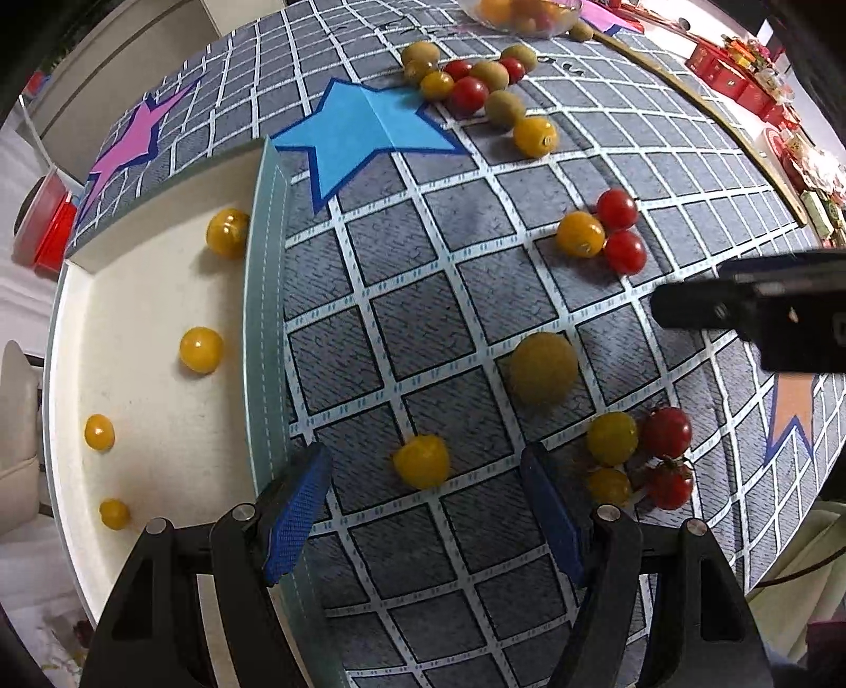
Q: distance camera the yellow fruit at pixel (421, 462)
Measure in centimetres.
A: Maybe 10.9 cm.
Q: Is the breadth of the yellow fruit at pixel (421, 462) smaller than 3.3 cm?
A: Yes
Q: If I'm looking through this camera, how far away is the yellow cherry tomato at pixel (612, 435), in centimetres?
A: It's 10.8 cm away.
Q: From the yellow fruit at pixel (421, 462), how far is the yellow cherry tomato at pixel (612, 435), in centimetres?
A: Just about 7.3 cm.
